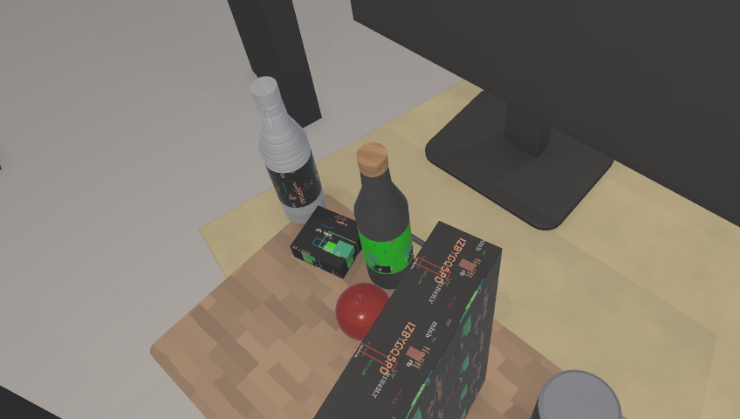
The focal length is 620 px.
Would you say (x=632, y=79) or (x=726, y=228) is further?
(x=726, y=228)

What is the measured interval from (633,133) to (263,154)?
42.1cm

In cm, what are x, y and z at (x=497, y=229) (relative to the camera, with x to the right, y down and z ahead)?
(16.6, 2.6, 81.3)

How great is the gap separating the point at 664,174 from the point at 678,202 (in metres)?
0.135

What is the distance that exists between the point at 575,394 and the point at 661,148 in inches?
11.13

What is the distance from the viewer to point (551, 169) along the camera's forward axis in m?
0.844

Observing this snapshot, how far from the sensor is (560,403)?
57.3cm

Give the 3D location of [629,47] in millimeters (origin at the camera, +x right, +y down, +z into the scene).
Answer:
(255, -159, 612)

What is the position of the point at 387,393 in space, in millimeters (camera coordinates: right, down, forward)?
(11, 121, 410)

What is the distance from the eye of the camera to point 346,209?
85.4 cm

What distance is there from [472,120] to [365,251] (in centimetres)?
29.6

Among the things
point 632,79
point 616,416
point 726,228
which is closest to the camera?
point 616,416

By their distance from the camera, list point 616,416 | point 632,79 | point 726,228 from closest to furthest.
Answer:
1. point 616,416
2. point 632,79
3. point 726,228

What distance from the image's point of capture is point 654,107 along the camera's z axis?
641mm

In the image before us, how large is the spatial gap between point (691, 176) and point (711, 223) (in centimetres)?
15.2

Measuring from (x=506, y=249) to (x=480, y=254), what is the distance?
34.8cm

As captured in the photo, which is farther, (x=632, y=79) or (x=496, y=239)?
(x=496, y=239)

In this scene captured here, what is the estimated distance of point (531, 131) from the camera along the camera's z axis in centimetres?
82.6

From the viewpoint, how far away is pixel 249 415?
2.330ft

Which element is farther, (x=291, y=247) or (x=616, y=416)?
(x=291, y=247)

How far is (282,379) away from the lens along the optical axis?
730mm

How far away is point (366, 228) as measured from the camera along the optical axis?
2.196 feet

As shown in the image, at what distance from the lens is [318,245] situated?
31.23 inches
